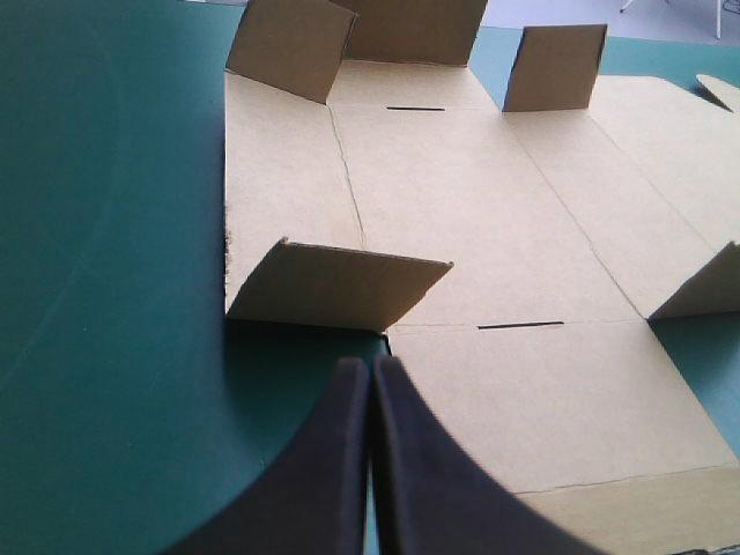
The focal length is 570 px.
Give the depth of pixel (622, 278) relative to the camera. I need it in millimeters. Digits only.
423
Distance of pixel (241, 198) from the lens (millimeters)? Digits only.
417
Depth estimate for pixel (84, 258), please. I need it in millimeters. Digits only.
352
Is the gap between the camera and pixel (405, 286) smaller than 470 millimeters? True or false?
true
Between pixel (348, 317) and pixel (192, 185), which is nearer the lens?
pixel (348, 317)
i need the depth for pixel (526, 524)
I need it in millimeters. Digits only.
63
